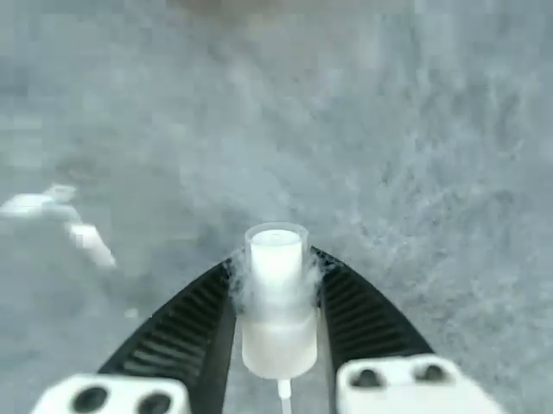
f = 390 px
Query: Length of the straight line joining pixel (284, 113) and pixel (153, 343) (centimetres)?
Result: My estimate is 8 centimetres.
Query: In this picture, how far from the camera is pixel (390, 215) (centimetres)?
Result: Maybe 13 centimetres.
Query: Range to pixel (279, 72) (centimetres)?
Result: 12 centimetres, roughly.
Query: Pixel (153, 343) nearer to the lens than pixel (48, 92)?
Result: yes
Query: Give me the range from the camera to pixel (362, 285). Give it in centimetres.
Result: 11 centimetres, roughly.
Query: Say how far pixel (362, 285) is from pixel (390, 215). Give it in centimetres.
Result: approx 3 centimetres
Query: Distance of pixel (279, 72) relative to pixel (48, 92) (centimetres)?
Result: Looks like 8 centimetres.
